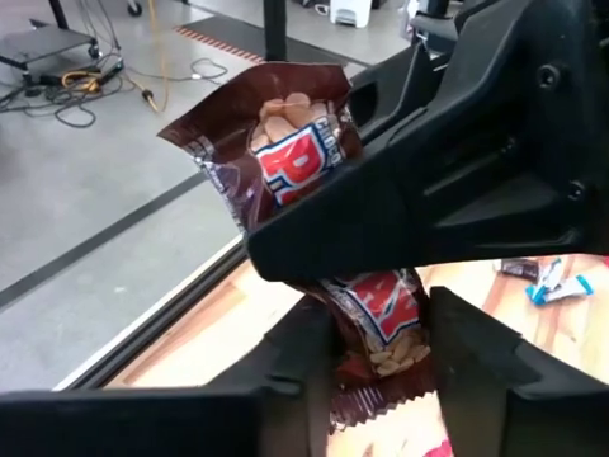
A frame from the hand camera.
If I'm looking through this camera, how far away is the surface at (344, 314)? From the viewpoint of this photo, the surface at (344, 314) is 91 mm away.
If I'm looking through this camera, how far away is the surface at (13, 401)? From the viewpoint of this photo, the surface at (13, 401) is 37 mm away.
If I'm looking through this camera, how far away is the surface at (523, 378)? From the viewpoint of this photo, the surface at (523, 378) is 58 mm away.
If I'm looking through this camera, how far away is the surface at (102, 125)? From the viewpoint of this photo, the surface at (102, 125) is 2479 mm away.
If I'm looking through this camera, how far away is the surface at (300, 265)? From the viewpoint of this photo, the surface at (300, 265) is 88 mm away.
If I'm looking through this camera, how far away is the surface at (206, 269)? From the viewpoint of this photo, the surface at (206, 269) is 573 mm away.
